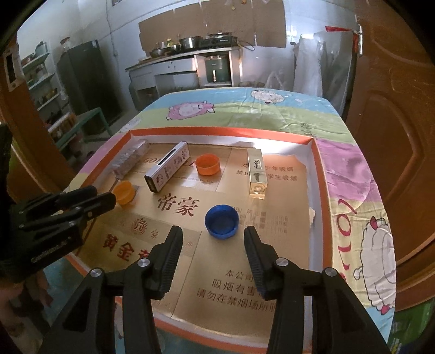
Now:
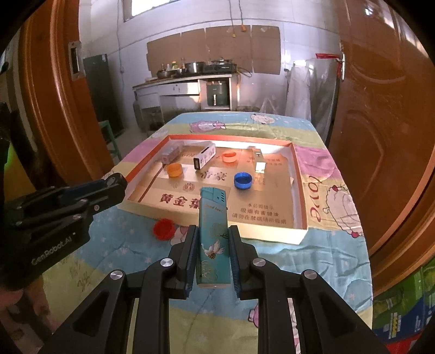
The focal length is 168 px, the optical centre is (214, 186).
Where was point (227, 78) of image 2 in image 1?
[227, 52]
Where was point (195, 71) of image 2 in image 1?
[191, 47]
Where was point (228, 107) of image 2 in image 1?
[230, 83]
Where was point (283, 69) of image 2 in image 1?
[289, 42]
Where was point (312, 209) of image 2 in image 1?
hidden
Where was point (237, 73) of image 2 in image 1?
[238, 47]
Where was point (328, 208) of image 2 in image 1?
[361, 268]
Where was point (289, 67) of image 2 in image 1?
[296, 40]
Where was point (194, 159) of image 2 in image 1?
[146, 178]
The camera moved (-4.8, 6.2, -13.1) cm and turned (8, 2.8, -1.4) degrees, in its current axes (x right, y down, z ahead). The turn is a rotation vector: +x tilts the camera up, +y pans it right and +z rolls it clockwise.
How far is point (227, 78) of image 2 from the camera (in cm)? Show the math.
In image 1: (227, 52)
Lens distortion: too large to triangulate
Estimated depth ≈ 139.8 cm
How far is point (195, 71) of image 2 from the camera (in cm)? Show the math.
In image 1: (191, 47)
Lens distortion: too large to triangulate
Estimated depth ≈ 147.0 cm
